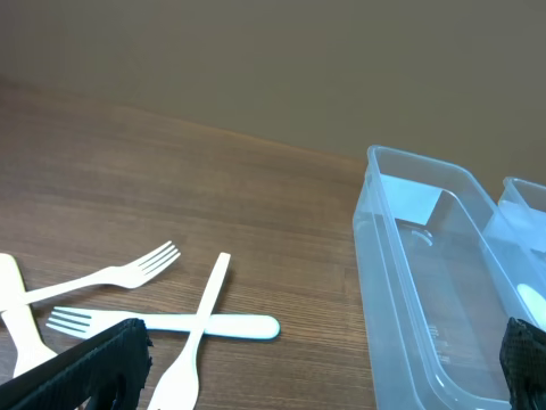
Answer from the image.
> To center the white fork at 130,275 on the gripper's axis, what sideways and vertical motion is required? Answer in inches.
Move the gripper 6.4 inches to the left and 4.4 inches down.
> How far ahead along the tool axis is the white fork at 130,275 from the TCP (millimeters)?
Close to 175 millimeters.
